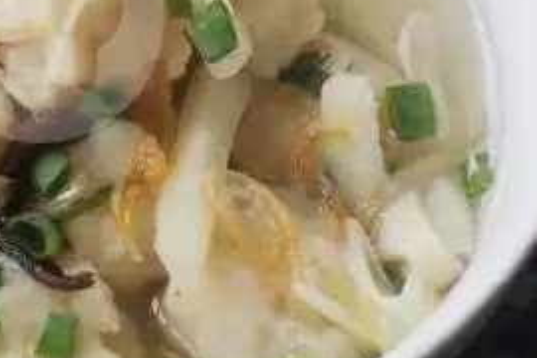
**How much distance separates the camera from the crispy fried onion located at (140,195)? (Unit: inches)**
That's 18.3 inches.

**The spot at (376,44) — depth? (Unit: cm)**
I'd estimate 51.3 centimeters.

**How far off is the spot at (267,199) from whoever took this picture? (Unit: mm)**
Roughly 469 millimeters from the viewpoint.

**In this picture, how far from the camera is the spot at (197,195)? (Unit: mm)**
Roughly 462 millimeters.

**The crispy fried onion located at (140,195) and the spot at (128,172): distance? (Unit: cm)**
That's roughly 0.4 centimeters.

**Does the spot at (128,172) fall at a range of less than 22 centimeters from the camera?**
no

